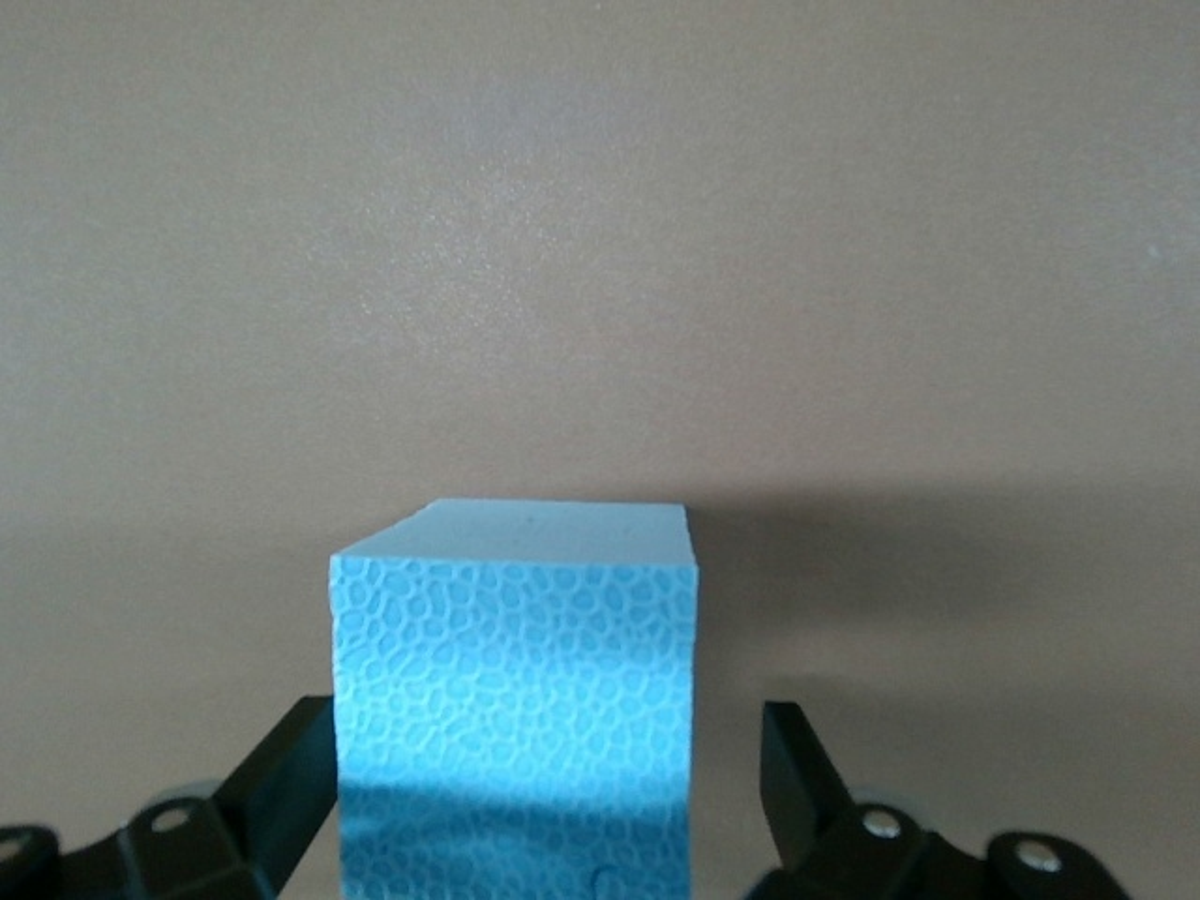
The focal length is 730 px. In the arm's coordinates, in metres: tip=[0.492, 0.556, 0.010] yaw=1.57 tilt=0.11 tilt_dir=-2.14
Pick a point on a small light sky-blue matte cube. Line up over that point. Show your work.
Small light sky-blue matte cube: pixel (516, 704)
Going straight down, the gripper lands at: (557, 717)
Offset right in the picture ≈ 0.002 m
Offset up in the picture ≈ 0.023 m
Picture right, in the arm's axes = (cos(yaw), sin(yaw)) = (cos(1.57), sin(1.57)) = (0.001, 1.000)
Picture up, in the arm's axes = (-sin(yaw), cos(yaw)) = (-1.000, 0.001)
Move = offset right × picture right + offset up × picture up = 0.002 × (0.001, 1.000) + 0.023 × (-1.000, 0.001) = (-0.023, 0.002) m
Goal = tip + move = (0.492, 0.556) + (-0.023, 0.002) = (0.469, 0.558) m
Length of the move = √((-0.023)² + 0.002²) = 0.023 m
Lined up before moving (within 0.02 m)? 0.023 ≥ 0.02, so no
